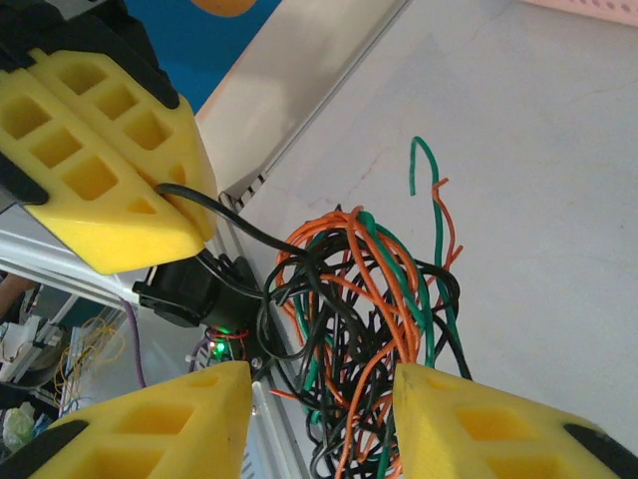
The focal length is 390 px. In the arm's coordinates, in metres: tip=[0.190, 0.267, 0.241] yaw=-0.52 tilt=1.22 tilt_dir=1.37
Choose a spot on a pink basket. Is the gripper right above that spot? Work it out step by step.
Pink basket: at (621, 15)
Going straight down, the gripper lands at: (568, 469)
Error right in the picture ~ 0.156 m
Error up in the picture ~ 0.322 m
Picture right, in the arm's axes = (cos(yaw), sin(yaw)) = (cos(-0.52), sin(-0.52)) = (0.868, -0.497)
Picture up, in the arm's axes = (-sin(yaw), cos(yaw)) = (0.497, 0.868)
Move = error right * picture right + error up * picture up = 0.156 * (0.868, -0.497) + 0.322 * (0.497, 0.868) = (0.295, 0.202) m
New position = tip + move = (0.190, 0.267) + (0.295, 0.202) = (0.485, 0.469) m
Length of the move = sqrt(0.295**2 + 0.202**2) = 0.358 m
Lined up (within 0.02 m)? 0.358 >= 0.02, so no
